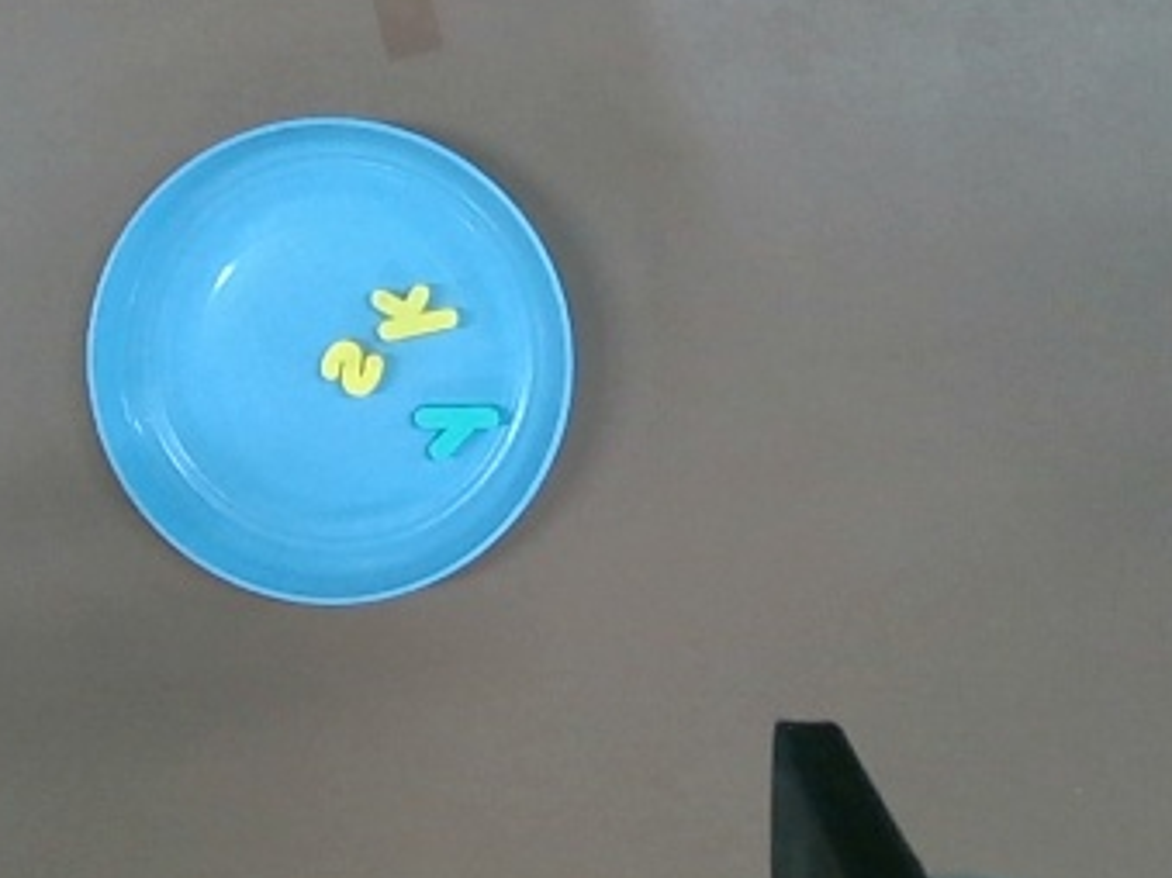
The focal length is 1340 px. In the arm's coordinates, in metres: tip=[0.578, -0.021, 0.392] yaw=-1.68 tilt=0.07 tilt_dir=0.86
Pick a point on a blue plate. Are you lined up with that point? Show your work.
Blue plate: pixel (330, 326)
Spot straight below the gripper: (497, 348)
Gap right in the image ≈ -0.071 m
Gap up in the image ≈ 0.010 m
Image right, in the arm's axes = (cos(yaw), sin(yaw)) = (cos(-1.68), sin(-1.68)) = (-0.109, -0.994)
Image up, in the arm's axes = (-sin(yaw), cos(yaw)) = (0.994, -0.109)
Move = gap right × image right + gap up × image up = -0.071 × (-0.109, -0.994) + 0.010 × (0.994, -0.109) = (0.018, 0.069) m
New position = tip + move = (0.578, -0.021) + (0.018, 0.069) = (0.596, 0.048) m
Distance to move = √(0.018² + 0.069²) = 0.071 m
Lined up (within 0.02 m)? 0.071 ≥ 0.02, so no
